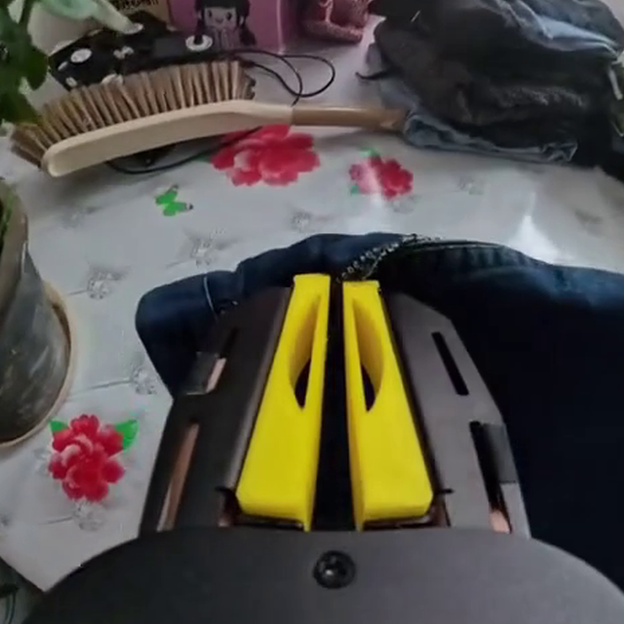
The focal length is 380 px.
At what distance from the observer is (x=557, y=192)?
0.49 metres

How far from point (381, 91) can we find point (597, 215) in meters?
0.41

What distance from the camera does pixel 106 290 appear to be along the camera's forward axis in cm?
40.1

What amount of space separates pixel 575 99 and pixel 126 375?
728 mm

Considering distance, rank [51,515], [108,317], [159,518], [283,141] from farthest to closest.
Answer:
1. [283,141]
2. [108,317]
3. [51,515]
4. [159,518]

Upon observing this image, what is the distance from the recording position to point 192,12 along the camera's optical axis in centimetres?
53.7

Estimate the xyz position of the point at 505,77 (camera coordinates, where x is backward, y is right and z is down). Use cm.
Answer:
(-41.6, 26.7, -32.5)

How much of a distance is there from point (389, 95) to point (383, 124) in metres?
0.08

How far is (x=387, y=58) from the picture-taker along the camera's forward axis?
543 millimetres

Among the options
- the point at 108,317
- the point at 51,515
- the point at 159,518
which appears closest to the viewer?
the point at 159,518

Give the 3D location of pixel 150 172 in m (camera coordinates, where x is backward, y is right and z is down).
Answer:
(-0.474, -0.225, -0.187)

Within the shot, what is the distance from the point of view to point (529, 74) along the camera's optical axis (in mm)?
417

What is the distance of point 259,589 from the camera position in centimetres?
4.8

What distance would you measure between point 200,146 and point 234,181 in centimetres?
9.2

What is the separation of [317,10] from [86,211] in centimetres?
54.3

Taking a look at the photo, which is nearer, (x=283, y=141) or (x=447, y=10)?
(x=447, y=10)

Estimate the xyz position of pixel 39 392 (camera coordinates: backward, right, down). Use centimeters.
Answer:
(-29.6, -25.1, 7.8)

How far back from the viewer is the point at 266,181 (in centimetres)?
47.0

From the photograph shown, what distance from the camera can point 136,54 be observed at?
49.4 centimetres

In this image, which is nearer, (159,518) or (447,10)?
(159,518)

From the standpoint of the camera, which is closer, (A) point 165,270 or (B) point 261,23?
(A) point 165,270

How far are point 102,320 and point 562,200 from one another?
0.65 m

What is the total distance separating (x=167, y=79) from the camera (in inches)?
17.38
